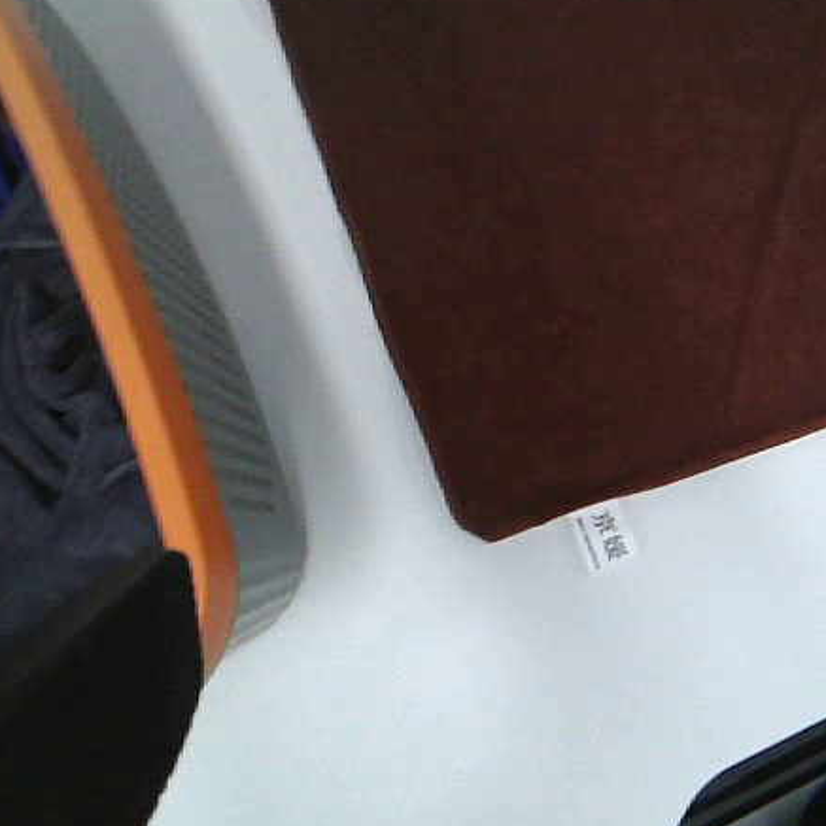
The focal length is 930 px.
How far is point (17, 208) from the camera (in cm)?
39.4
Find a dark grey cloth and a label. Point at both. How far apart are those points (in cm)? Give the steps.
Dark grey cloth: at (33, 490), depth ≈ 36.7 cm
Label: at (600, 532), depth ≈ 43.9 cm
Offset in the image plane ≈ 22.9 cm
Depth offset = 43.9 - 36.7 = 7.2 cm
Total distance = sqrt(offset in the image plane^2 + depth offset^2) = sqrt(22.9^2 + 7.2^2) = 24.0 cm
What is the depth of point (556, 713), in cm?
42.8
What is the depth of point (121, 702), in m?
0.099
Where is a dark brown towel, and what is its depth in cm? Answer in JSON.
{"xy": [685, 212], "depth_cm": 46.7}
